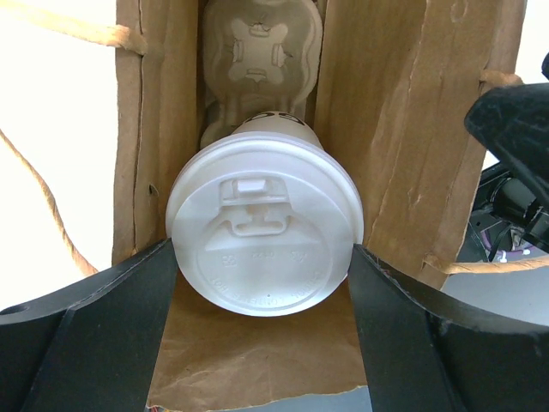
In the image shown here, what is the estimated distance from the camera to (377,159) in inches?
7.14

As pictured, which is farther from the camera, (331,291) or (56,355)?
(331,291)

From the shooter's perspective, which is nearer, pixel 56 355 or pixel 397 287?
pixel 56 355

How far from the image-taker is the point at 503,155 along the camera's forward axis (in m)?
0.09

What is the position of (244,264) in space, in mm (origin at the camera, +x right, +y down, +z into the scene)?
(-13, 24, 150)

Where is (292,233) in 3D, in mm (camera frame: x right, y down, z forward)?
(8, 10, 142)

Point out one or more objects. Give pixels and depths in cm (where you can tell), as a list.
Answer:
- carrier (257, 51)
- brown bag (403, 129): 16.0 cm
- takeout coffee (266, 219): 13.8 cm

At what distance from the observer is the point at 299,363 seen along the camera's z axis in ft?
0.60

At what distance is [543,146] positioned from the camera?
0.267ft

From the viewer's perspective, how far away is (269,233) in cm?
14.1

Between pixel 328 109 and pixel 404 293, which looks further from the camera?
pixel 328 109

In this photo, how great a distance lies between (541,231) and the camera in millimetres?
364

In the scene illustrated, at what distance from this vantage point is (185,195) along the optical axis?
0.435ft

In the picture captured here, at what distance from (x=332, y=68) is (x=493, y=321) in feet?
0.65

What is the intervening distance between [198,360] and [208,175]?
0.11m

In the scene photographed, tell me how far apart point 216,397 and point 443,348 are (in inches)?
5.54

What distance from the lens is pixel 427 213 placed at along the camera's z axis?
155 mm

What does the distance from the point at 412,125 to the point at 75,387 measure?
156 mm
